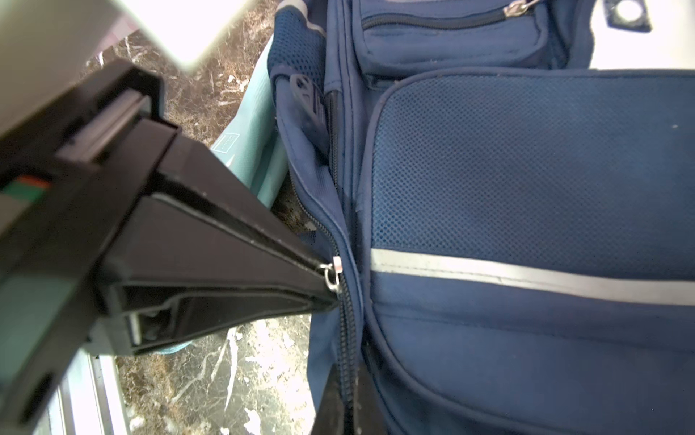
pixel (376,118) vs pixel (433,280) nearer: Pixel (433,280)
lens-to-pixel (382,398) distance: 105 mm
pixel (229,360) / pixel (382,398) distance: 144 mm
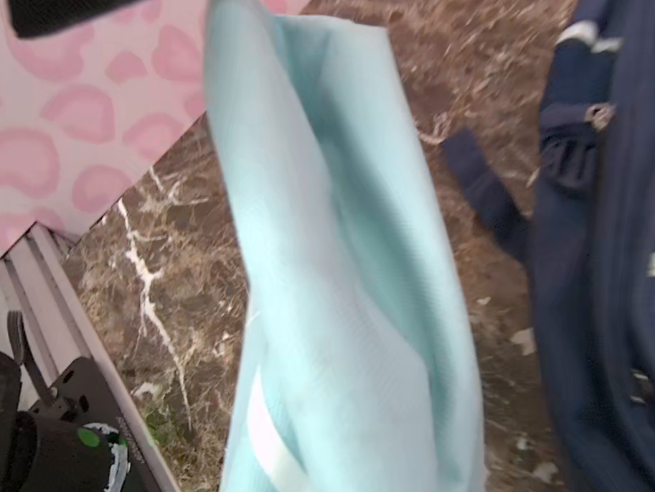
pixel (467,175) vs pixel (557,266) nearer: Pixel (557,266)
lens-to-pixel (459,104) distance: 375 mm
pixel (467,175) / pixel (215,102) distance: 259 mm
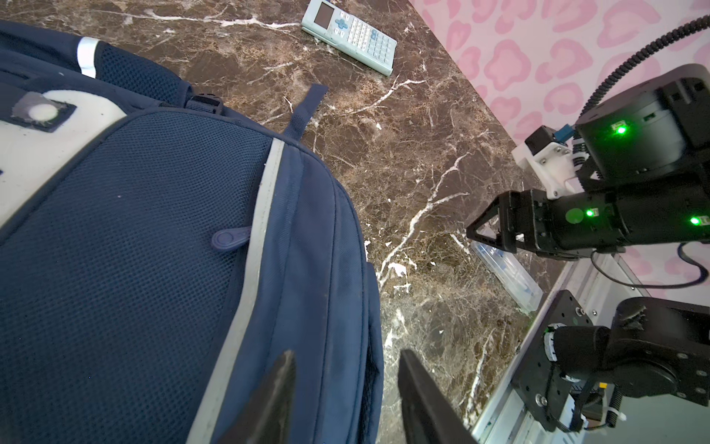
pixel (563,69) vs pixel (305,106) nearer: Pixel (305,106)
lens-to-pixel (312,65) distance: 381 mm
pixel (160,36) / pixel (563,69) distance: 661 mm
